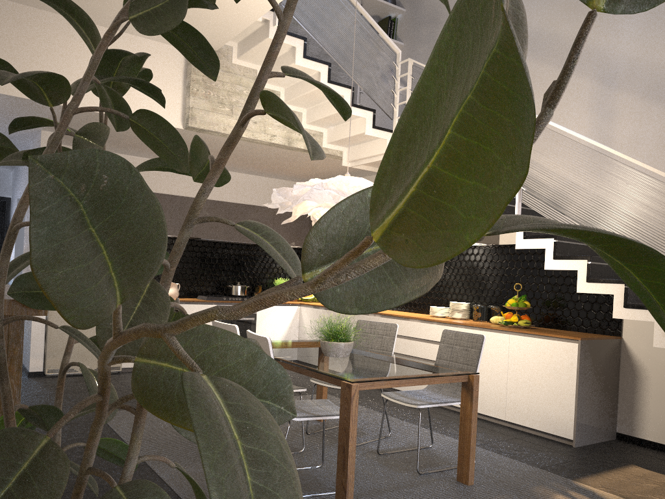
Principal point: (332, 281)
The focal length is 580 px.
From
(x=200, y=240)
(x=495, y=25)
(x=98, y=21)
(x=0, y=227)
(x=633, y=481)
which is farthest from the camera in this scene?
(x=0, y=227)

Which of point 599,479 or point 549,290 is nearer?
point 599,479

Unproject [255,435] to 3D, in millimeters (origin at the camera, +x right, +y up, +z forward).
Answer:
(-60, -121, 449)

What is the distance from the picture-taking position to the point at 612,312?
5046 mm

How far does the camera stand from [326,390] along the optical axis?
5027 millimetres

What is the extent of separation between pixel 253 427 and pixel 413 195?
220 millimetres

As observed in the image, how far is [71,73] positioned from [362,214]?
226 inches

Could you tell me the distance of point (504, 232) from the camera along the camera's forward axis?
43 cm

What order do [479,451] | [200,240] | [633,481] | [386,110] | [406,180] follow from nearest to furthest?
[406,180]
[633,481]
[479,451]
[386,110]
[200,240]

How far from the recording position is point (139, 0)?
1021 mm

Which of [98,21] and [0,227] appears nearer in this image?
[98,21]

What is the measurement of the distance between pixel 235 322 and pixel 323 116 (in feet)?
9.95

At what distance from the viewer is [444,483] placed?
363 centimetres

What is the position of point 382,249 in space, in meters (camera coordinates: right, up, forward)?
(0.04, 0.02, 0.41)

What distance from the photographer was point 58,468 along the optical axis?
54cm

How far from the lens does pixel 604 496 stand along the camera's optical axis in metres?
3.54

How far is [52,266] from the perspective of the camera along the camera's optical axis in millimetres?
382

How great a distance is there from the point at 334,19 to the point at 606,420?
4.48 meters

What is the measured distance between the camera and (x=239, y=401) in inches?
18.3

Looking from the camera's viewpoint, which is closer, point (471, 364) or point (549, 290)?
point (471, 364)

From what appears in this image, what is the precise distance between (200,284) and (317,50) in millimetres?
3498

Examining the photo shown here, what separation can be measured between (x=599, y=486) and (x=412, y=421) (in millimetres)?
1803

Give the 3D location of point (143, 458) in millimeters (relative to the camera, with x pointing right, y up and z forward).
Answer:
(-288, -270, 876)
